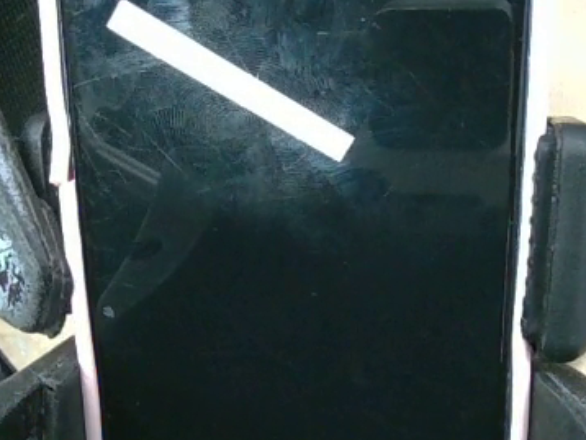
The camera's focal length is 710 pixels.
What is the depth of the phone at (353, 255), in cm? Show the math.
Physical size ≈ 7.0 cm
Edges: (69, 255), (526, 255)
Size in pixels = 526 − 69 = 457 px
Depth = focal length × physical size / size in pixels = 710 × 7.0 / 457 = 10.9 cm
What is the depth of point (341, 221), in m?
0.106
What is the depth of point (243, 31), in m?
0.102
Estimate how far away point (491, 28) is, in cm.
9.8
